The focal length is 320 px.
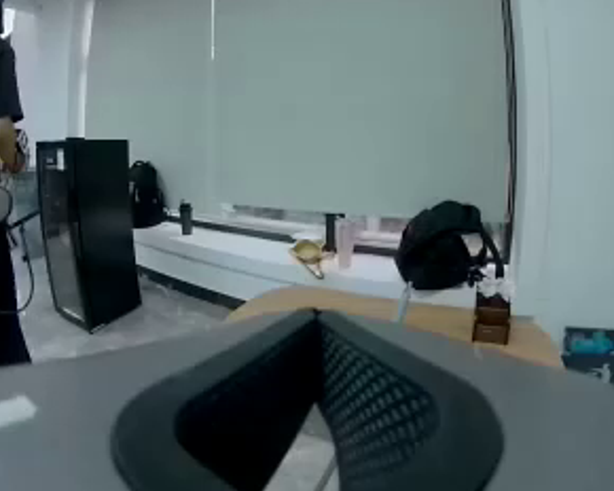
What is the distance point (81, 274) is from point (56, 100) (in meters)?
2.34

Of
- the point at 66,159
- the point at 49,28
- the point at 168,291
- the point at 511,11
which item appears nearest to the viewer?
the point at 511,11

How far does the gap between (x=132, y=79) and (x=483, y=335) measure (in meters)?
2.84

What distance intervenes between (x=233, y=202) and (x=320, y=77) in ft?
3.15

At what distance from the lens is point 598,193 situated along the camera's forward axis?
0.94 metres

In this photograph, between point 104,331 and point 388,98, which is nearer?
point 388,98

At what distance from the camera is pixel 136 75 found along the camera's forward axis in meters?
2.16

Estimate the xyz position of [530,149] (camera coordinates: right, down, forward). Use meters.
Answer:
(0.849, -0.324, 1.018)

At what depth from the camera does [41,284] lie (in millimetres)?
2108

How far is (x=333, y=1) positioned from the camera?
4.406ft

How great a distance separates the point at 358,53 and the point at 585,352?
5.314ft

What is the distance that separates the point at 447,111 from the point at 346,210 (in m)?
0.72

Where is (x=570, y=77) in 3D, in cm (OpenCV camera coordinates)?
(98.8, -56.4, 85.9)

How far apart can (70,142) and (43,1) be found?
323.2 cm

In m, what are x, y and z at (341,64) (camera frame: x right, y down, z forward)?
(0.178, -0.912, 1.442)

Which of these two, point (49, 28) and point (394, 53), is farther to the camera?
point (49, 28)

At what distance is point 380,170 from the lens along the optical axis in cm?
153.3

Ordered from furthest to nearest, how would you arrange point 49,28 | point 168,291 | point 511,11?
point 49,28 > point 168,291 > point 511,11

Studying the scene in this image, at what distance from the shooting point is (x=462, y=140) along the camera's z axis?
1316mm

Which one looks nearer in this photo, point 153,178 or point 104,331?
point 104,331

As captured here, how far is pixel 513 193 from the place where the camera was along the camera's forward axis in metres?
1.29

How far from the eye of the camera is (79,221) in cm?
148.5

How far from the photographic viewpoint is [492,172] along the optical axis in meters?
1.30
